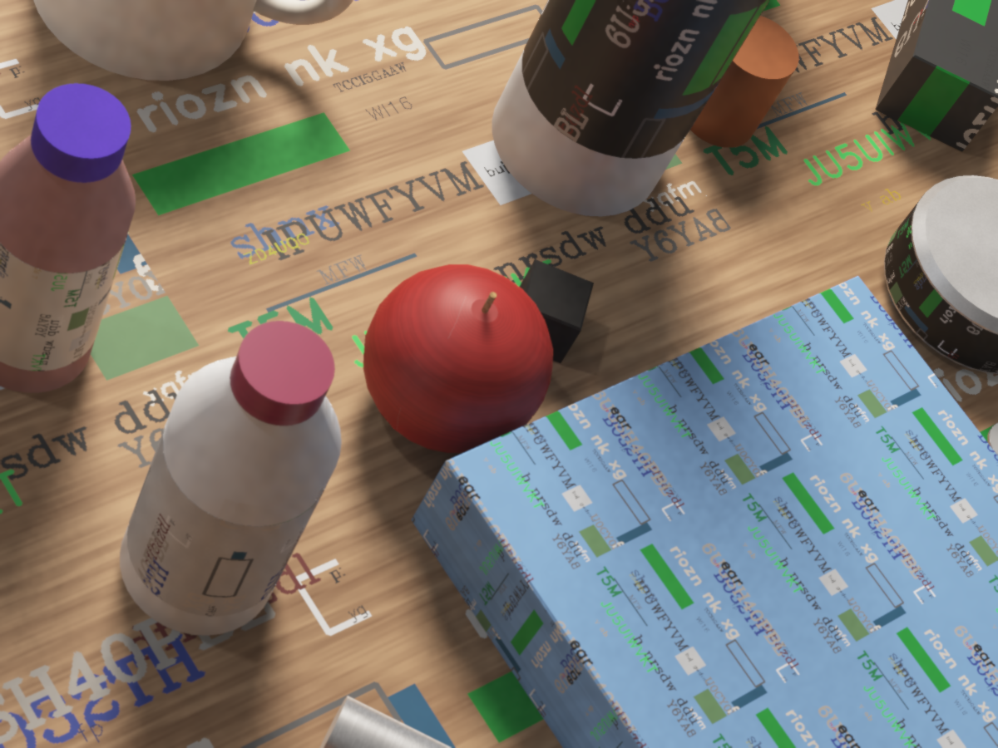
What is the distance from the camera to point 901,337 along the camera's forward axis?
889 mm

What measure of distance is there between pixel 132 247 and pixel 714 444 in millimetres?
233

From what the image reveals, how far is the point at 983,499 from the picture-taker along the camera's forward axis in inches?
33.74

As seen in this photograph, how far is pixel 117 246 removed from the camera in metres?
0.749

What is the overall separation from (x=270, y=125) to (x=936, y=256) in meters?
0.281

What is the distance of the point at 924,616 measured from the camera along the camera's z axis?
818mm

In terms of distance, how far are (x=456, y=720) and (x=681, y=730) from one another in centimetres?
8.1

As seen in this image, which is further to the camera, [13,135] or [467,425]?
[13,135]

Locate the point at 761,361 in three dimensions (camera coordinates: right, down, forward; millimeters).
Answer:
(101, -5, 859)

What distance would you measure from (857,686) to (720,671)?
0.173 feet

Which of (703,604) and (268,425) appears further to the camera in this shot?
(703,604)

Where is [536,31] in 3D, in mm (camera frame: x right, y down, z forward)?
(15, -138, 898)

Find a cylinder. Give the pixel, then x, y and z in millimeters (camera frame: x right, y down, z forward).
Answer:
[748, 86], at (106, -121, 945)

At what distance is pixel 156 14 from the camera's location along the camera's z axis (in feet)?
2.838

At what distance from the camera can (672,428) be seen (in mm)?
828

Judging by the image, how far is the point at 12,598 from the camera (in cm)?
75.8

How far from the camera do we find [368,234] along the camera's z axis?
0.890 metres
